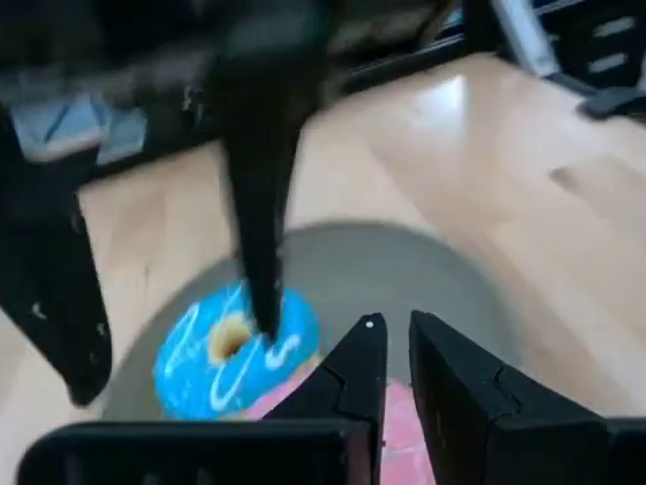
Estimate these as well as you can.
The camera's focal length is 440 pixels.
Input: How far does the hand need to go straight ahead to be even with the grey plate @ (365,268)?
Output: 15.6 cm
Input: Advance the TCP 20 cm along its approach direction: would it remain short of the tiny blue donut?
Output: nope
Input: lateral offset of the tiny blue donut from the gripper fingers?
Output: left by 7.6 cm
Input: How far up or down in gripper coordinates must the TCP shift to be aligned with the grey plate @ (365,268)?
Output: down by 5.1 cm
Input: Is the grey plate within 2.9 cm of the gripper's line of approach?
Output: nope
